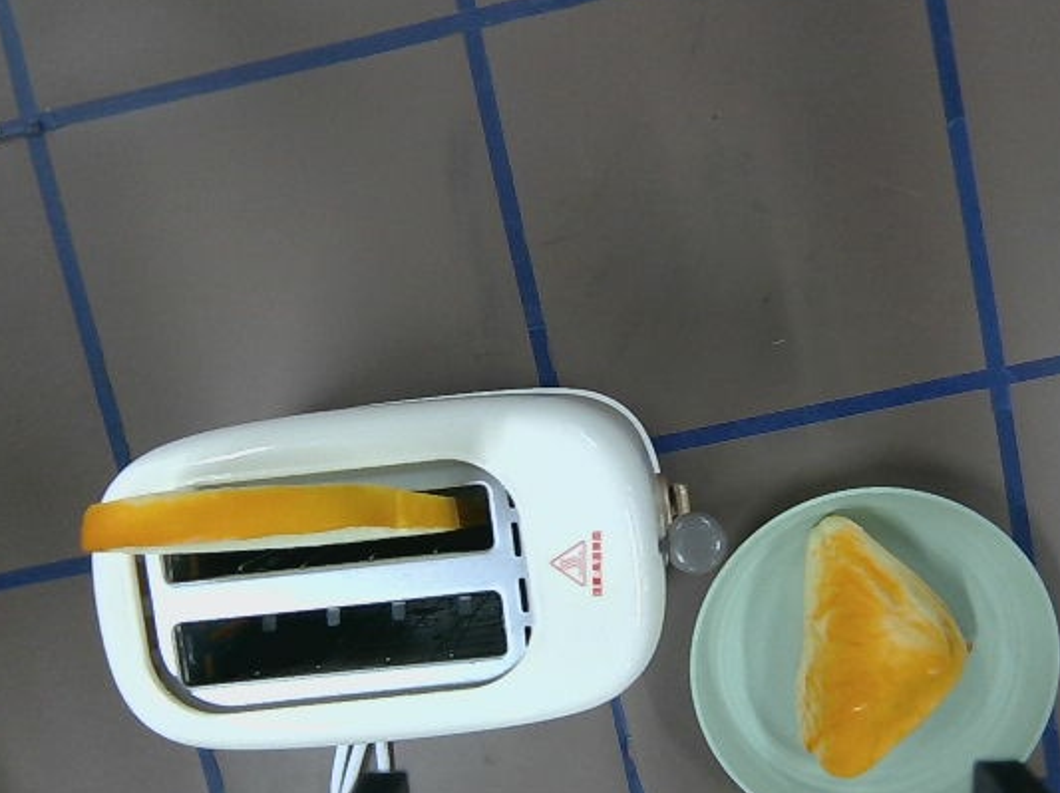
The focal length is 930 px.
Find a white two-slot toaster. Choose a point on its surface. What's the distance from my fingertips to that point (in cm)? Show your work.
Where the fingertips would meet: pixel (684, 784), depth ≈ 16.0 cm
White two-slot toaster: pixel (518, 619), depth ≈ 35.8 cm
Ahead = object depth - fingertip depth = 35.8 - 16.0 = 19.8 cm
Right of the fingertips ≈ -5.0 cm
Down from the fingertips ≈ 0.7 cm
Total distance = √(ahead² + right² + down²) = √(19.8² + (-5.0)² + 0.7²) = 20.4 cm
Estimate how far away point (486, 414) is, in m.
0.353
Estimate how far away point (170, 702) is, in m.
0.360
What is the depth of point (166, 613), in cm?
36.4
